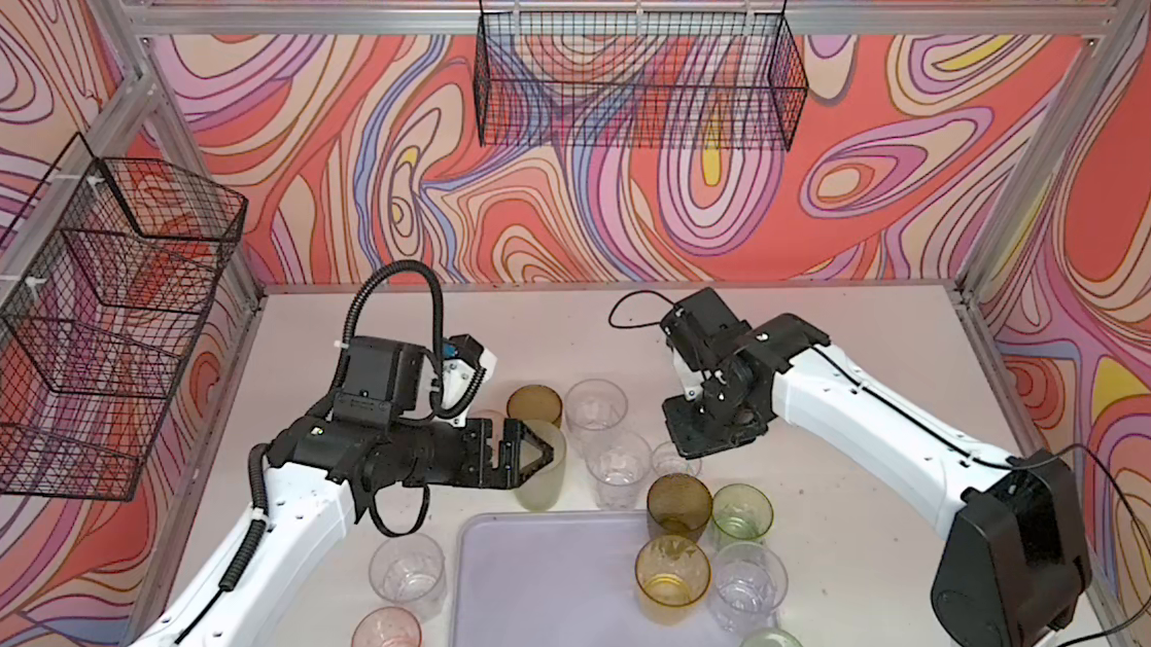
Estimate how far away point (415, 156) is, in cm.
109.0
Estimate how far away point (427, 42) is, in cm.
96.1
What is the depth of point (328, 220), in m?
1.171
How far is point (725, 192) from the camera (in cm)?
114.0
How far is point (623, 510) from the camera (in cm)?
97.0
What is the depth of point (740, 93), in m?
1.021
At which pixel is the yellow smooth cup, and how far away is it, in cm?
(671, 573), 91.6 cm
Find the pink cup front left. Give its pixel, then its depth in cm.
(387, 643), 86.0 cm
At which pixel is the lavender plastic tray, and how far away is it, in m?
(552, 637), 0.870 m
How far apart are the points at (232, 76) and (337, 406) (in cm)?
59.3
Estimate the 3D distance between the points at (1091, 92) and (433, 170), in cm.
88.5
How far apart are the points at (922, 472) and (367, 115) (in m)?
0.846
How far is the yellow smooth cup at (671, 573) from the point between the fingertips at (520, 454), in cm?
26.2
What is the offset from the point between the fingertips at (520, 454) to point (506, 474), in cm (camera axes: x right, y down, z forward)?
-0.5, 0.6, -10.3
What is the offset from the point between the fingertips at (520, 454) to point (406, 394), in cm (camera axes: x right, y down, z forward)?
-8.8, -7.0, -14.7
